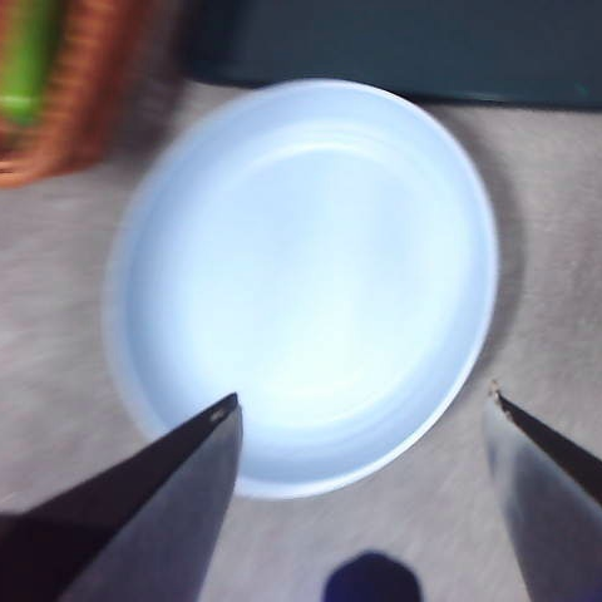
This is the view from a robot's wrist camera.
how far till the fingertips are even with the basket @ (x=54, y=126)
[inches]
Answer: The basket @ (x=54, y=126) is 7.8 inches ahead.
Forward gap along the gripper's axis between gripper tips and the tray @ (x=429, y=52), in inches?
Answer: Close to 8.5 inches.
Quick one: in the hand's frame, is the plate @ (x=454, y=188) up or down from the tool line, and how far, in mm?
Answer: Move 25 millimeters up.
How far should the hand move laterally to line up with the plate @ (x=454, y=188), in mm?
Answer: It comes to 42 millimeters right.
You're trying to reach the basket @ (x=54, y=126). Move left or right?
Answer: For the basket @ (x=54, y=126), it's left.
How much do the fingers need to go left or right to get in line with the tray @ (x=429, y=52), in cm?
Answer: 3.4 centimeters right, roughly.
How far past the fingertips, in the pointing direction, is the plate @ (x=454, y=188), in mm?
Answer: Something like 161 millimeters.
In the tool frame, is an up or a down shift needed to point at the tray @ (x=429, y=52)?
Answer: Go up.
